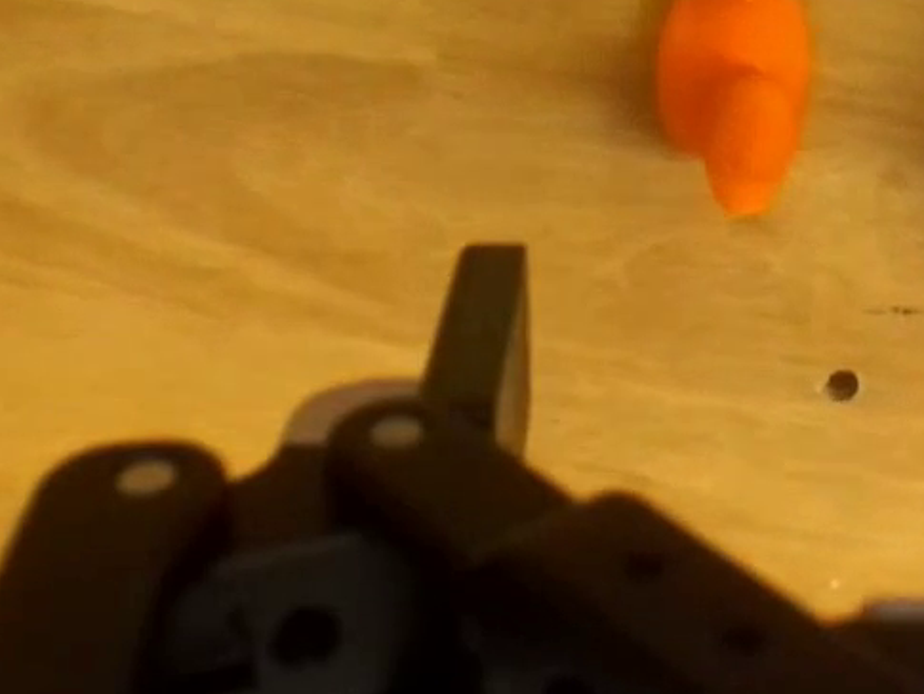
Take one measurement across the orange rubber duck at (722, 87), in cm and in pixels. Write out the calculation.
Real span ≈ 3.5 cm
Endpoints: (658, 87), (806, 87)
Span in pixels = 806 - 658 = 148 px
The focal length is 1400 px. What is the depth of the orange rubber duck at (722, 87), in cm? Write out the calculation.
Depth = focal length × real span / span in pixels = 1400 × 3.5 / 148 = 33.1 cm
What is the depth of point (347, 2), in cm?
32.9
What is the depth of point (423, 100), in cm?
33.8
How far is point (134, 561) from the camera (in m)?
0.097
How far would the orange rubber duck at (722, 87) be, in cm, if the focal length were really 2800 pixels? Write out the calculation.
Depth = focal length × real span / span in pixels = 2800 × 3.5 / 148 = 66.2 cm
